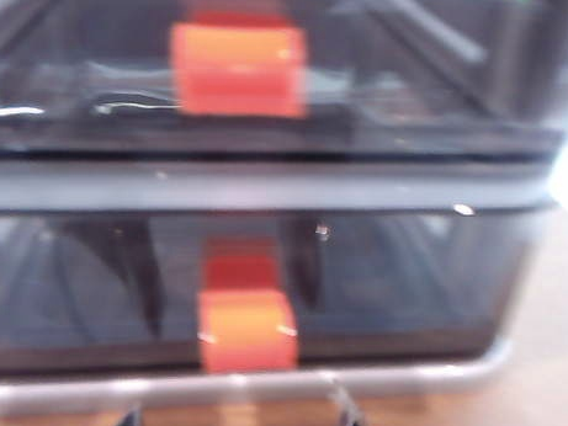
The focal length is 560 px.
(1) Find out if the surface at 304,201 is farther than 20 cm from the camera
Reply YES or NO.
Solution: NO
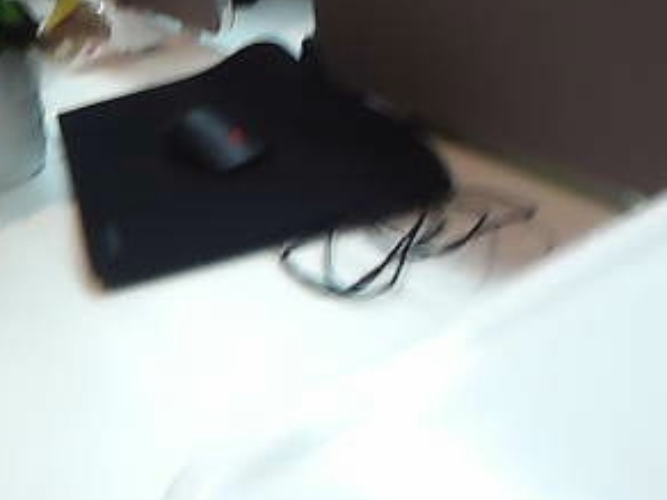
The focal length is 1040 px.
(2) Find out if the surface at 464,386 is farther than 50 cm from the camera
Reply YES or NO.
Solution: NO
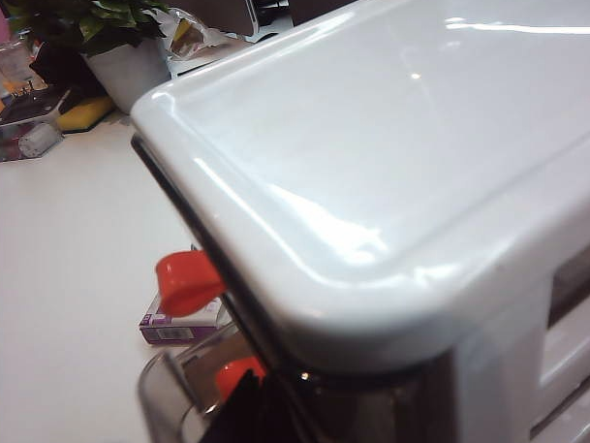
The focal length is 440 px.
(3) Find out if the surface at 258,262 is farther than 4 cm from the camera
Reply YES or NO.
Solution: YES
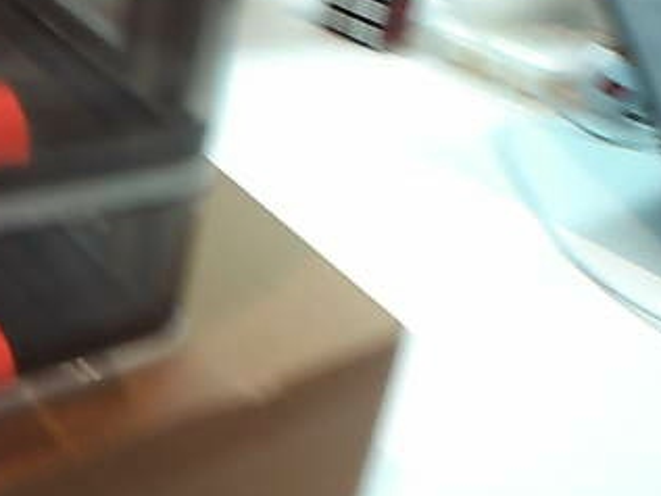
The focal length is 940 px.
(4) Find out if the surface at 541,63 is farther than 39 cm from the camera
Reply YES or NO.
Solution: YES
